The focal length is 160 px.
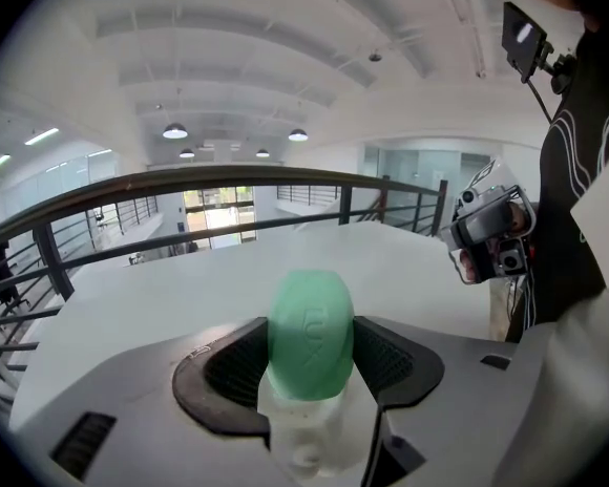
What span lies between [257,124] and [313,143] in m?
2.09

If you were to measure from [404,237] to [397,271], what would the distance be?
316 mm

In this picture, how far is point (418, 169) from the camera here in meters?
3.96

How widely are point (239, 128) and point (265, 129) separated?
0.91 meters

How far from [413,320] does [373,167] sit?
5813mm

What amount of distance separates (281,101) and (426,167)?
4663 mm

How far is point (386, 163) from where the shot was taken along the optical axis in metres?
4.72

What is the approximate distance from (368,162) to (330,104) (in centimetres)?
224.3

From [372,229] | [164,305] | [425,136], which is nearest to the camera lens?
[164,305]

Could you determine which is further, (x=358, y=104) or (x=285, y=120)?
(x=285, y=120)

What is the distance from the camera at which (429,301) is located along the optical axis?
25.7 centimetres

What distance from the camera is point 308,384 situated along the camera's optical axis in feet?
0.22

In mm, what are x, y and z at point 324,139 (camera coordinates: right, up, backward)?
(647, 3346, -4506)

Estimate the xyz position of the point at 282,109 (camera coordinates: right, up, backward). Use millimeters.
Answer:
(-679, 4147, -4024)

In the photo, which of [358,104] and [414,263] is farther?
[358,104]

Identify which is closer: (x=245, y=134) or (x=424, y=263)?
(x=424, y=263)

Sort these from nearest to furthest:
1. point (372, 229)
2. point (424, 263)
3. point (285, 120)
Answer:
1. point (424, 263)
2. point (372, 229)
3. point (285, 120)

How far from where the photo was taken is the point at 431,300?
26.0cm

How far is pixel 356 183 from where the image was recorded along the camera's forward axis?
79.6 cm

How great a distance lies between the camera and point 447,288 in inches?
11.38

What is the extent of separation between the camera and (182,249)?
5395 mm

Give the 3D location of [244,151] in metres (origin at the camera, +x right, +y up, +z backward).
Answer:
(-2.416, 3.665, -5.595)

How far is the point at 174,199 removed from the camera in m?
5.24
